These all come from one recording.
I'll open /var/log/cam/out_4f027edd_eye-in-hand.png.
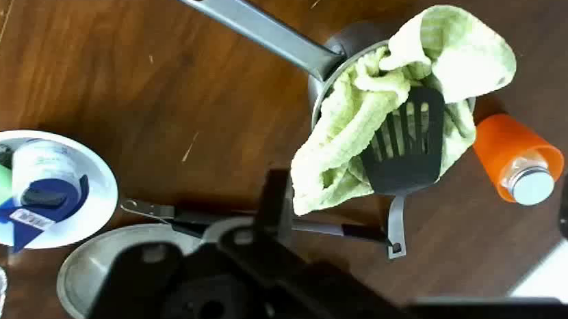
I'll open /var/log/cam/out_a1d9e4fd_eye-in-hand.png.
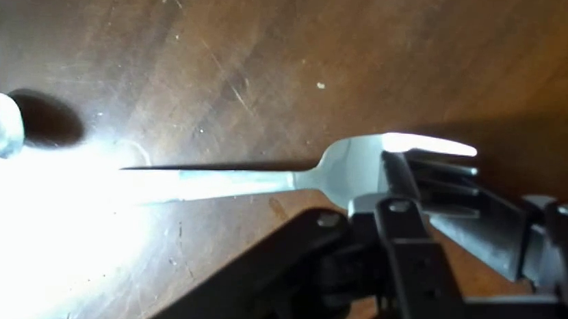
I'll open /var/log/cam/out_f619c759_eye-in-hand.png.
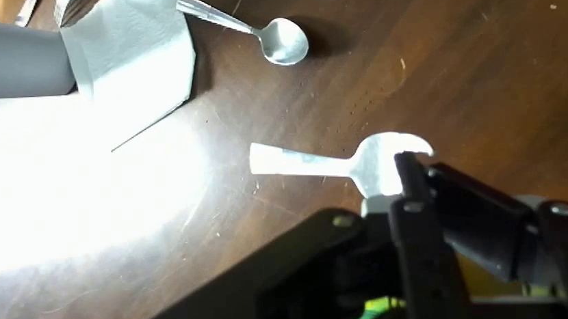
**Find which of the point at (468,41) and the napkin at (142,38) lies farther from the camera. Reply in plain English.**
The napkin at (142,38) is deeper.

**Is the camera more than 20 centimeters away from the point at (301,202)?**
yes

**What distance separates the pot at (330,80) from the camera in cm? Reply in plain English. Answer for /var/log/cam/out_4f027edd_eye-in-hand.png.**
The depth is 42.4 centimeters.

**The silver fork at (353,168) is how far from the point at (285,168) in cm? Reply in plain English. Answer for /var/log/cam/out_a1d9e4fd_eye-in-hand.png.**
It comes to 3.3 centimeters.

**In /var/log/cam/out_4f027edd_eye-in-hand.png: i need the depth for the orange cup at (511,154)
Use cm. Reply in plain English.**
52.8 centimeters, roughly.

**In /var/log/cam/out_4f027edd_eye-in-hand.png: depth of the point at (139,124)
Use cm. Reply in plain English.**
50.1 centimeters.

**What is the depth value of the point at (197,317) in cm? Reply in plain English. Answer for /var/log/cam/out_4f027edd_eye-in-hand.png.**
It's about 11.7 centimeters away.

